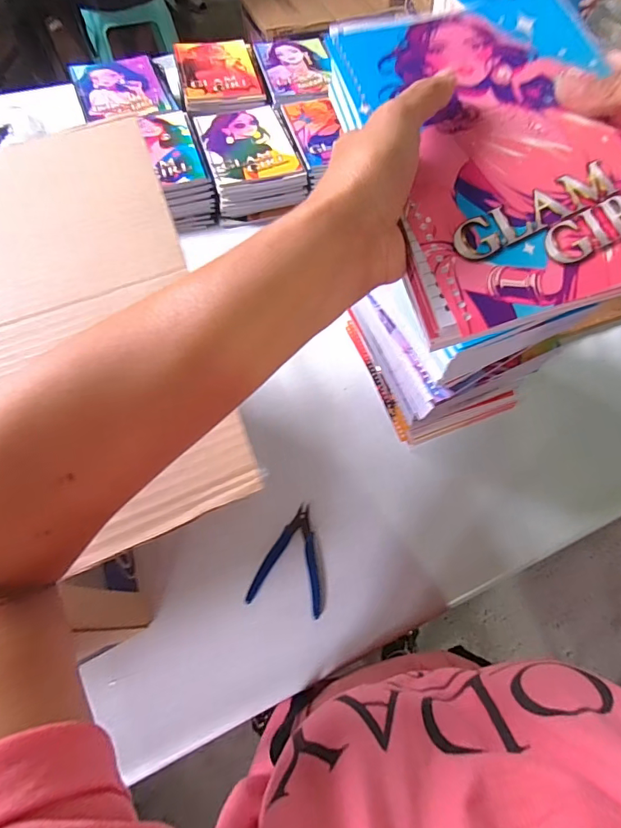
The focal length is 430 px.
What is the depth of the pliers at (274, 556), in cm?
51.8
